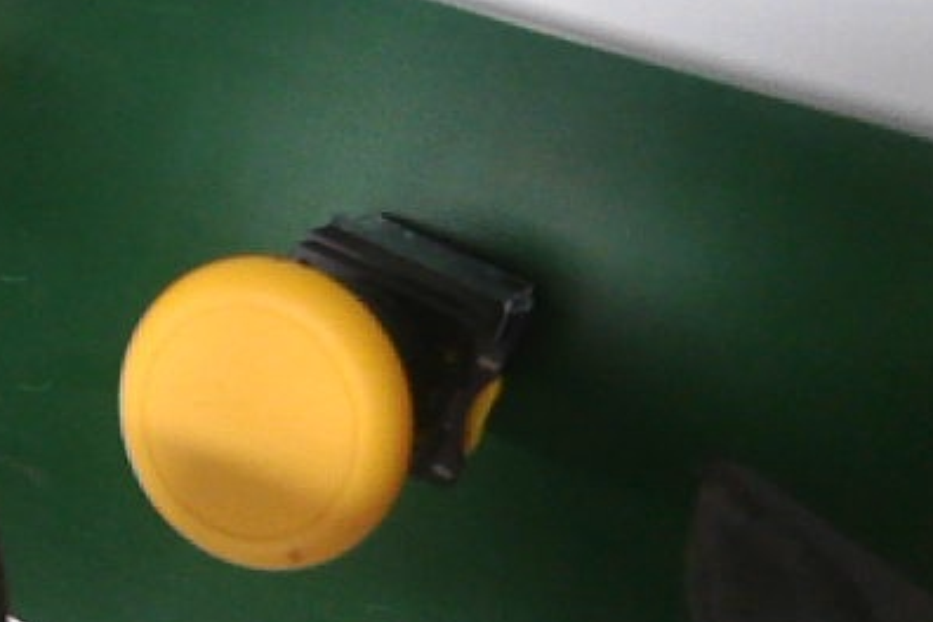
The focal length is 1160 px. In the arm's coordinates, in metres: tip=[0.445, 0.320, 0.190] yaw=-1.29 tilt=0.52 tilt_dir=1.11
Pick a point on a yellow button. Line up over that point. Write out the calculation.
Yellow button: pixel (262, 387)
Where the gripper would land: (573, 420)
Error right in the picture ≈ -0.023 m
Error up in the picture ≈ 0.015 m
Picture right, in the arm's axes = (cos(yaw), sin(yaw)) = (cos(-1.29), sin(-1.29)) = (0.277, -0.961)
Picture up, in the arm's axes = (-sin(yaw), cos(yaw)) = (0.961, 0.277)
Move = error right · picture right + error up · picture up = -0.023 · (0.277, -0.961) + 0.015 · (0.961, 0.277) = (0.008, 0.026) m
New position = tip + move = (0.445, 0.320) + (0.008, 0.026) = (0.453, 0.346) m
Distance to move = √(0.008² + 0.026²) = 0.027 m
Lined up already (within 0.02 m)? 0.027 ≥ 0.02, so no
